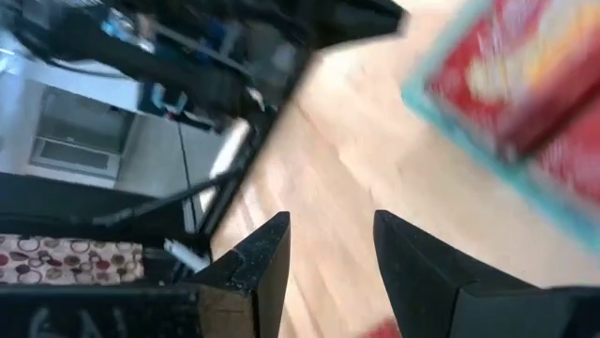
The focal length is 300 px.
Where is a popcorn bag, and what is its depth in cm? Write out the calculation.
Location: (511, 80)
Endpoints: (479, 19), (575, 105)
Span in pixels = √((575 − 479)² + (105 − 19)²) = 129 px
Physical span ≈ 10.7 cm
Distance from the camera = focal length × physical span / span in pixels = 300 × 10.7 / 129 = 24.9 cm
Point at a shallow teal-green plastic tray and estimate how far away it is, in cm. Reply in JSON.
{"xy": [577, 224], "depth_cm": 20.3}
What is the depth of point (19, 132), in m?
4.201
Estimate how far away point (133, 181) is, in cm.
543.3
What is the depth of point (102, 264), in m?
2.391
